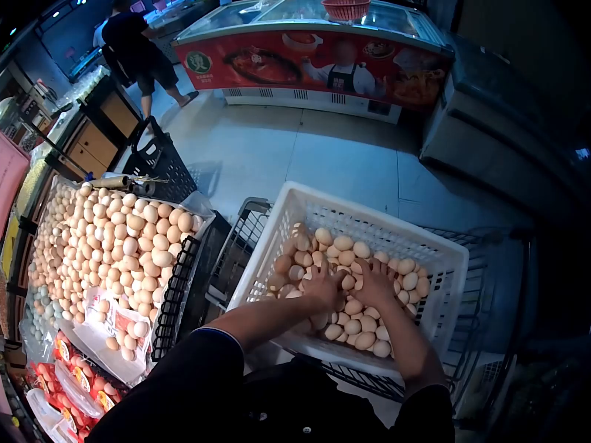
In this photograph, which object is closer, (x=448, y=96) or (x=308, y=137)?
(x=448, y=96)

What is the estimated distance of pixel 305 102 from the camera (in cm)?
164.7

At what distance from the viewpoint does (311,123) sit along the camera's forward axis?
1690 millimetres

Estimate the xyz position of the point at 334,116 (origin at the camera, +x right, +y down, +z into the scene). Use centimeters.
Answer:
(33.1, -86.1, 171.8)

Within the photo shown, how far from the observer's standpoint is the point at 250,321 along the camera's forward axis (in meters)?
0.28

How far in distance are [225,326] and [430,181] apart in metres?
1.56

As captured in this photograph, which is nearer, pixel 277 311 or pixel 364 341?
pixel 277 311

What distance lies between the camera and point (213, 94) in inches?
75.45

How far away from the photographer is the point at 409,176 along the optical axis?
140.6cm

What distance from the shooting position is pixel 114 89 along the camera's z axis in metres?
1.40

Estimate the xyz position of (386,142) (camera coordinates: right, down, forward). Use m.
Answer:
(0.705, -0.593, 1.564)

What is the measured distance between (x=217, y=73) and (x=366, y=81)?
1.07 metres

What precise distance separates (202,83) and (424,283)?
1.93 metres

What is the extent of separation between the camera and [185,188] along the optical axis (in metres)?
1.32

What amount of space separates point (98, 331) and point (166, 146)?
0.94 meters

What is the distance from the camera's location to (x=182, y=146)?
1768mm

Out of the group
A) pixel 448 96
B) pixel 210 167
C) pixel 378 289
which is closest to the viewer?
pixel 378 289

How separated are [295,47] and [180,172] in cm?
105.4

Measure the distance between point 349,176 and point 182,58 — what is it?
1538 millimetres

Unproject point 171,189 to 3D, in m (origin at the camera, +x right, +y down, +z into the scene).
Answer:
(-0.715, -0.182, 1.167)

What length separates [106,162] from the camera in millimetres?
1558

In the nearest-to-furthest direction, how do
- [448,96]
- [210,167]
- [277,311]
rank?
[277,311], [448,96], [210,167]

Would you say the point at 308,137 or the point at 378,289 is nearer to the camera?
the point at 378,289
